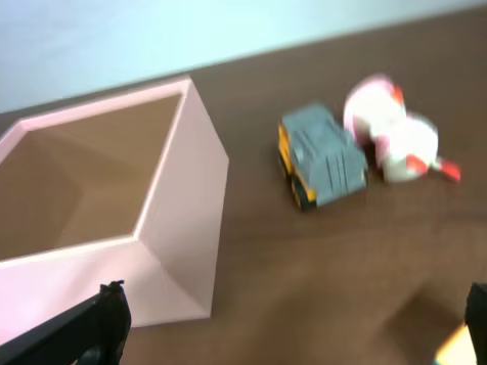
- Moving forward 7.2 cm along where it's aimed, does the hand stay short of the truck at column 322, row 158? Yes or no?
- yes
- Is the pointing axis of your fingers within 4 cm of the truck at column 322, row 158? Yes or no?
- yes
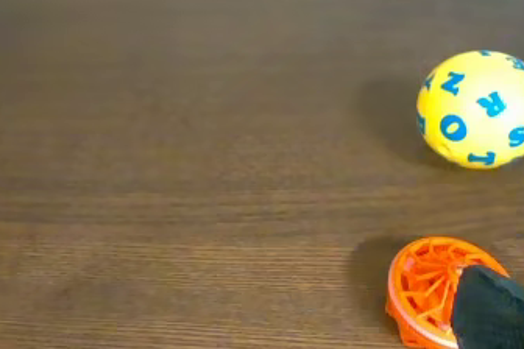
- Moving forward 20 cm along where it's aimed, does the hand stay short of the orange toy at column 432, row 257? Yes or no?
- no
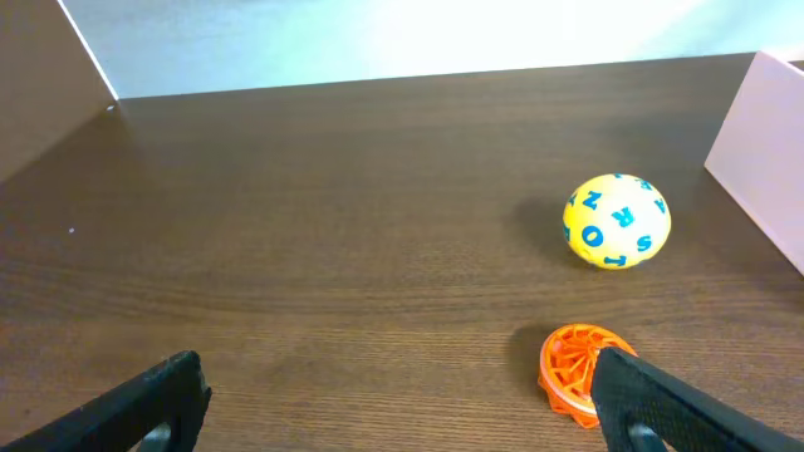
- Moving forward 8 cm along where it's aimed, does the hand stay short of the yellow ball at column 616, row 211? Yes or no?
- yes
